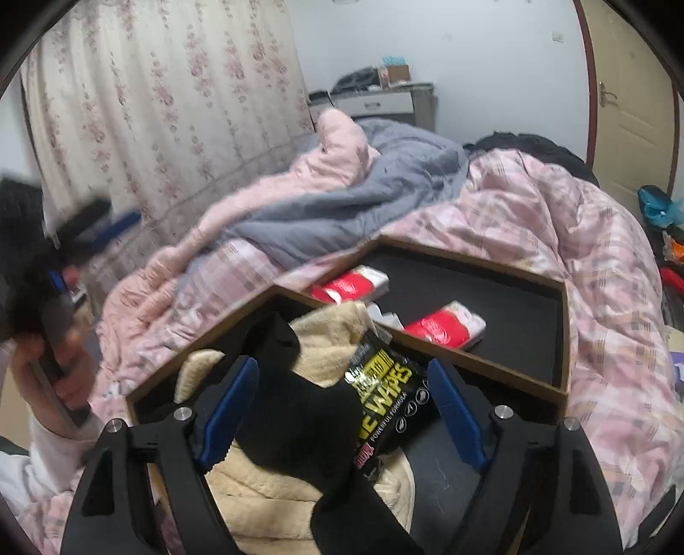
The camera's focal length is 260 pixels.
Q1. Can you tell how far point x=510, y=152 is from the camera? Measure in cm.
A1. 44.6

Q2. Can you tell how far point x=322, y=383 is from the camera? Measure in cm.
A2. 21.3

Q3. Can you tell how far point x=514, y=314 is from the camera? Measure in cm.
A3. 28.1

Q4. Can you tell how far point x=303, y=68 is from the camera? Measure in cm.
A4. 161.1

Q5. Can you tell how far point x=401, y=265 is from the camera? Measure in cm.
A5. 40.1

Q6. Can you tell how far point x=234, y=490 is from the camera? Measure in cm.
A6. 14.4

